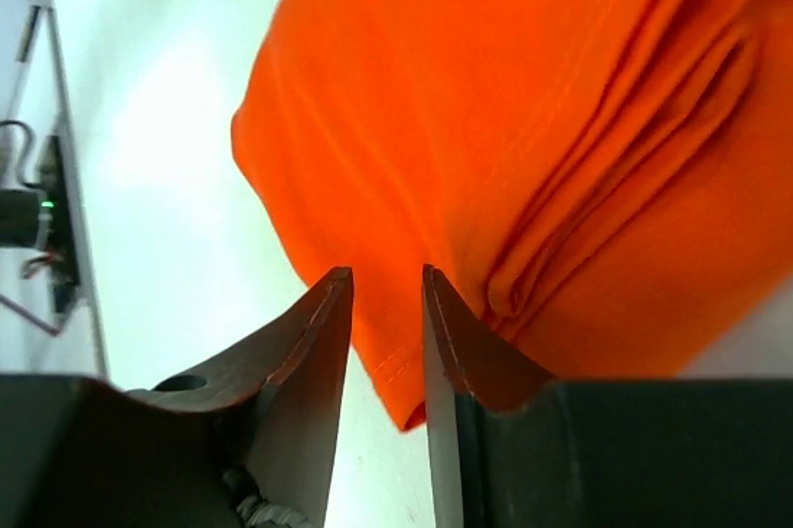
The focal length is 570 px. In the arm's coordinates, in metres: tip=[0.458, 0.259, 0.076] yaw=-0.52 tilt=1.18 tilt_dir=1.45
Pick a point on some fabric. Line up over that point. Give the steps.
Fabric: pixel (558, 84)
Going straight down, the gripper lands at: (503, 285)
Error right in the image: about 0.047 m
Error up in the image: about 0.045 m
Image right, in the arm's axes = (cos(yaw), sin(yaw)) = (cos(-0.52), sin(-0.52)) = (0.868, -0.497)
Image up, in the arm's axes = (-sin(yaw), cos(yaw)) = (0.497, 0.868)
Move = error right * image right + error up * image up = 0.047 * (0.868, -0.497) + 0.045 * (0.497, 0.868) = (0.063, 0.016) m
Goal = tip + move = (0.458, 0.259) + (0.063, 0.016) = (0.521, 0.275) m
Distance to move = sqrt(0.063^2 + 0.016^2) = 0.065 m
Lined up before the move (within 0.02 m)? 0.065 >= 0.02, so no
